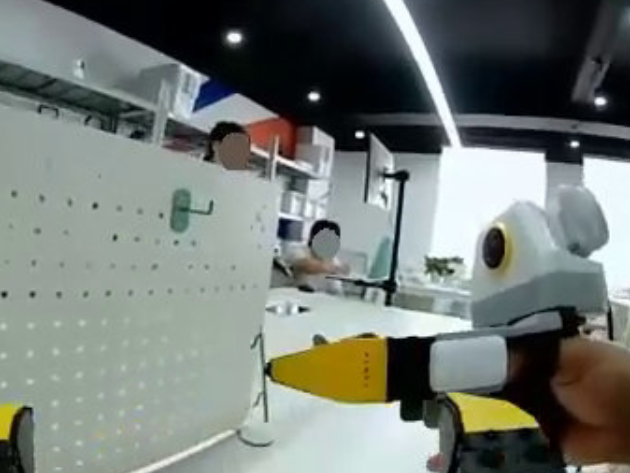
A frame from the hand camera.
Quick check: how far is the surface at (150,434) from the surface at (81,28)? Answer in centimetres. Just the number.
315.4

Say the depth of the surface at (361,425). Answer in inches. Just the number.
24.8

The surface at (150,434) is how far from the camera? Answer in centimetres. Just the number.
38.0

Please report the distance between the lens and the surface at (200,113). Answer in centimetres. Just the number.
376.0

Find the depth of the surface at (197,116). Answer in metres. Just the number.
3.721

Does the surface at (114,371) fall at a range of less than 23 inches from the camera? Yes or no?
yes

